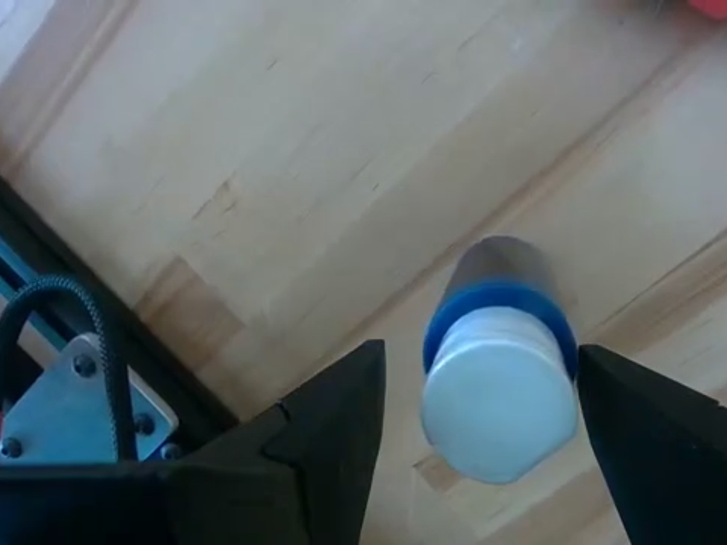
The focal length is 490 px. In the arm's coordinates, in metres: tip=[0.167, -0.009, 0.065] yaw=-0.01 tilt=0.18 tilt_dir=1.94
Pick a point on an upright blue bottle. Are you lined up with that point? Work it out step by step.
Upright blue bottle: pixel (497, 356)
Going straight down, the gripper lands at: (482, 362)
Error right in the image ≈ 0.002 m
Error up in the image ≈ 0.011 m
Image right, in the arm's axes = (cos(yaw), sin(yaw)) = (cos(-0.01), sin(-0.01)) = (1.000, -0.010)
Image up, in the arm's axes = (-sin(yaw), cos(yaw)) = (0.010, 1.000)
Move = error right × image right + error up × image up = 0.002 × (1.000, -0.010) + 0.011 × (0.010, 1.000) = (0.002, 0.011) m
Goal = tip + move = (0.167, -0.009) + (0.002, 0.011) = (0.169, 0.002) m
Length of the move = √(0.002² + 0.011²) = 0.011 m
Lined up (within 0.02 m)? 0.011 < 0.02, so yes
